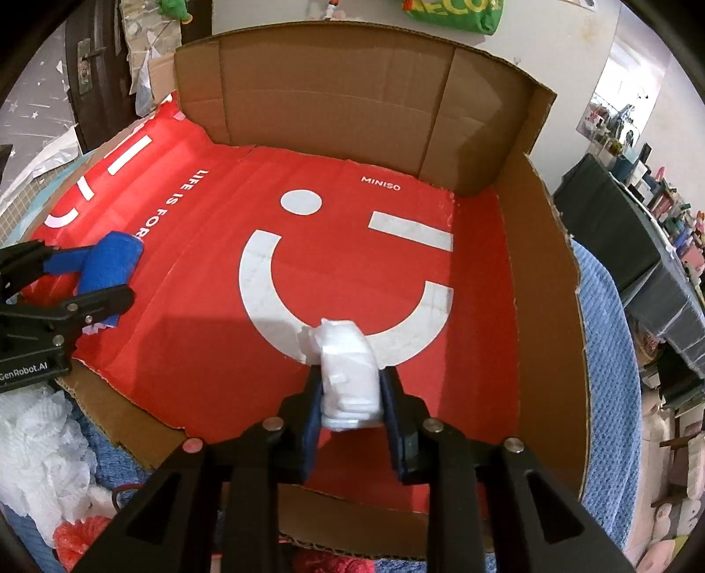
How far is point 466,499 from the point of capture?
0.145ft

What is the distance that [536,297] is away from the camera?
0.113 metres

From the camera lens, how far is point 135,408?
0.096 m

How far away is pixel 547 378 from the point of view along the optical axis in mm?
87

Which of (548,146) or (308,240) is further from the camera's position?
(548,146)

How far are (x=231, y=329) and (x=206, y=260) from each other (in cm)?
5.6

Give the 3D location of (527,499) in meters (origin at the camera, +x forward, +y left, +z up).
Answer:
(0.041, -0.041, -0.045)

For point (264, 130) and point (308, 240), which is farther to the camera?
point (264, 130)

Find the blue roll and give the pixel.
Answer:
(113,265)

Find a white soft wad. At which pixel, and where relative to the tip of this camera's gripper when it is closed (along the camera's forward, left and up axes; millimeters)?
[348,375], offset (-23, 3, 9)

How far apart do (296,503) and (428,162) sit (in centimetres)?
25.5

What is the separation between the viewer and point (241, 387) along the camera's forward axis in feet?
0.392

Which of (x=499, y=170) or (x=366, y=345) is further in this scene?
(x=499, y=170)

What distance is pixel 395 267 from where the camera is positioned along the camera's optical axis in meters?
0.173

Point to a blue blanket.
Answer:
[608,353]

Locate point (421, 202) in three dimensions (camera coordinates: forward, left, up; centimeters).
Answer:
(21.3, -5.8, 8.7)

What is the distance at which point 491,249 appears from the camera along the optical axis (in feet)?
0.557

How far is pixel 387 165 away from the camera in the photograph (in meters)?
0.227

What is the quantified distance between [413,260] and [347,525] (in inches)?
6.20

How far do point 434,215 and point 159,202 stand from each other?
0.244 m
